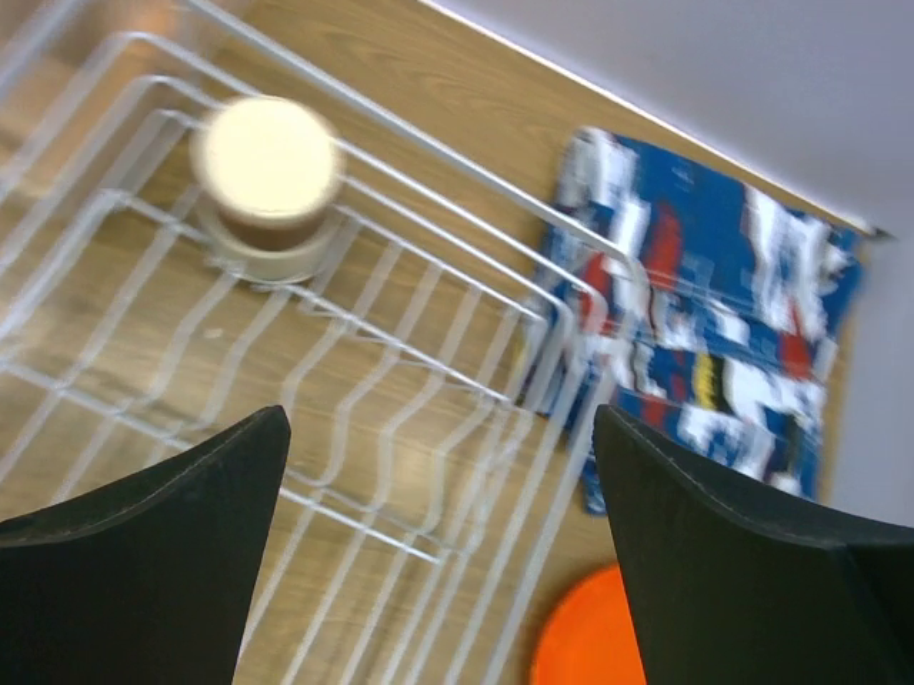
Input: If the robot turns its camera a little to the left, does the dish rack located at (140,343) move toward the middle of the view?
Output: yes
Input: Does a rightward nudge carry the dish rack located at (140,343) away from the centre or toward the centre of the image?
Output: toward the centre
